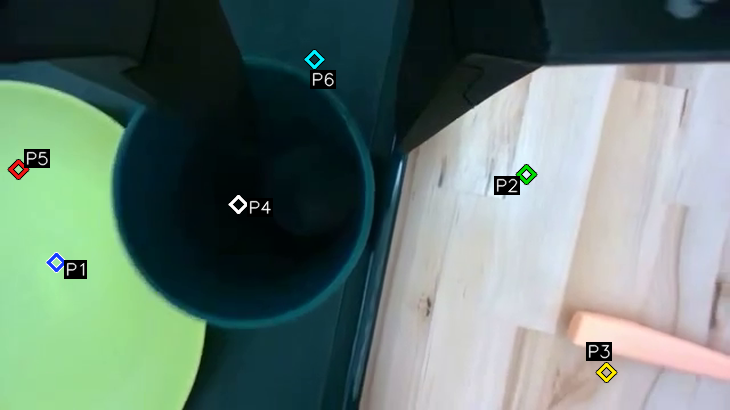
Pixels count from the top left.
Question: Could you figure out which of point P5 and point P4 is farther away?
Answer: Point P5

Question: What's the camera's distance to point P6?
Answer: Around 21.3 centimetres

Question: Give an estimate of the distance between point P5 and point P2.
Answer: Around 30.7 centimetres

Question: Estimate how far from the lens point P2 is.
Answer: Around 21.1 centimetres

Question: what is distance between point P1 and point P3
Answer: Around 33.8 centimetres

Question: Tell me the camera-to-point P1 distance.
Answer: Around 22.8 centimetres

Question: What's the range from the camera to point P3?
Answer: Around 21.2 centimetres

